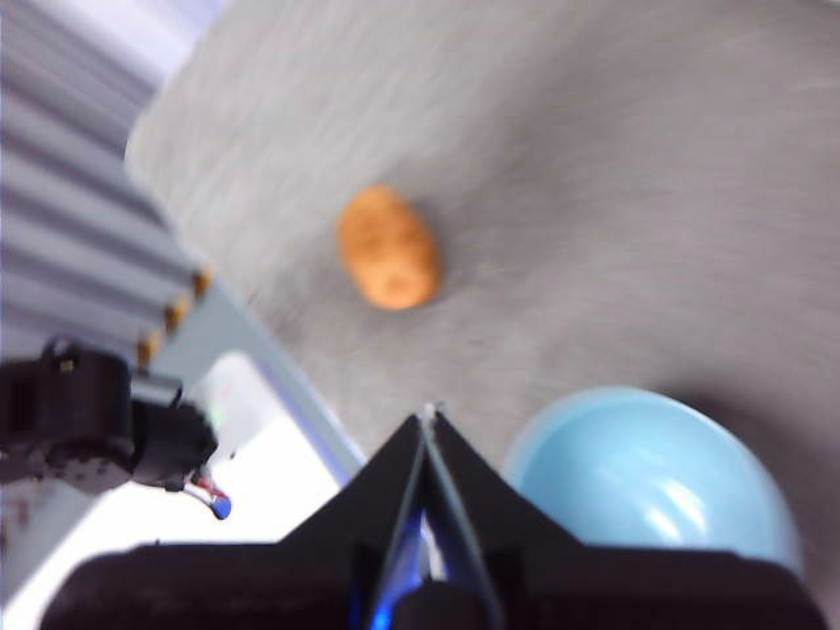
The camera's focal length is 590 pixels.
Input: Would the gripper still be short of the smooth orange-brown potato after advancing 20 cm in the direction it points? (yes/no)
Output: Yes.
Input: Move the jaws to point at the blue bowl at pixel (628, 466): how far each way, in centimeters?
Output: 10.5 cm right, 11.6 cm down.
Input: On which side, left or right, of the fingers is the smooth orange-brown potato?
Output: Left.
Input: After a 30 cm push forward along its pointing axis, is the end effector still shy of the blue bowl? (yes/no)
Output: No.
